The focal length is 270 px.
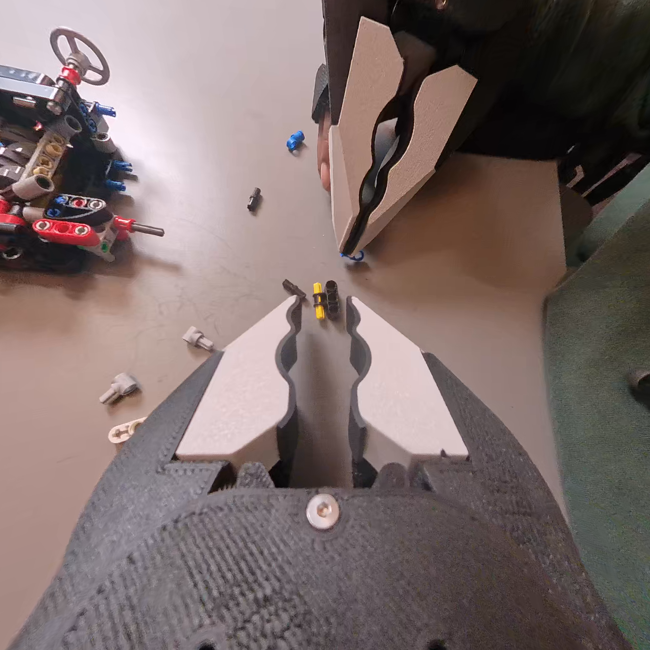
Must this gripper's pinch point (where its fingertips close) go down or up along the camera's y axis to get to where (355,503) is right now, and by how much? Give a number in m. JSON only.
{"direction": "down", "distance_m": 0.048}

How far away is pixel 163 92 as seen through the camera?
20.0 cm

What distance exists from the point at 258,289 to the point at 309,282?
32mm

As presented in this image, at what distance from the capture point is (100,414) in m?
0.131

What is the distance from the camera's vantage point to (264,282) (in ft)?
0.553

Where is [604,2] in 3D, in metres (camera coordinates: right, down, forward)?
(0.197, -0.227, 0.192)

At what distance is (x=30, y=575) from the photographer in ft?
0.358

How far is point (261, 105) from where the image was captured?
215mm

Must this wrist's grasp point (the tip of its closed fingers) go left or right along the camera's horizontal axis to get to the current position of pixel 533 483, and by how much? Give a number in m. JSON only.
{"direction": "right", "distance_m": 0.045}

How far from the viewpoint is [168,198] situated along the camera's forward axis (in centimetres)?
17.4

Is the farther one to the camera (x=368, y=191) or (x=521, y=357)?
(x=368, y=191)

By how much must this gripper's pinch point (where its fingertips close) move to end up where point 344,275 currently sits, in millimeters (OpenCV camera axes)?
(13, -18, 28)

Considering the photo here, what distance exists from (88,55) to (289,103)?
0.478 ft

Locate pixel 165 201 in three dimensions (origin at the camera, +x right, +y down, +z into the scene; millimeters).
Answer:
(-101, -78, 173)

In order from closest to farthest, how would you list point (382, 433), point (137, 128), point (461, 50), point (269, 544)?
point (269, 544) < point (382, 433) < point (461, 50) < point (137, 128)

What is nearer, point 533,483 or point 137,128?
point 533,483

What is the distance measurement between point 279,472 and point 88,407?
0.097 meters

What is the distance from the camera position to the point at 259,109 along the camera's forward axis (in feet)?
0.700

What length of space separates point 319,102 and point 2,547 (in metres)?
0.256

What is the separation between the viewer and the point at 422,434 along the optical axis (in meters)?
0.068

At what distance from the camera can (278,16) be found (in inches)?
10.03

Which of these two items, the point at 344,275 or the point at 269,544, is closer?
the point at 269,544

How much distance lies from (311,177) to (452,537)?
21.5cm

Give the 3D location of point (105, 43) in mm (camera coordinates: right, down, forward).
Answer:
(-165, -211, 204)

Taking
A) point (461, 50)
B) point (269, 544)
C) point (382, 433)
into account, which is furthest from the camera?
point (461, 50)

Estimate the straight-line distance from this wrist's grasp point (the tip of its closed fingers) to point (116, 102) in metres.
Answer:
0.205

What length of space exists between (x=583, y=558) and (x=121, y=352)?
10.77 inches
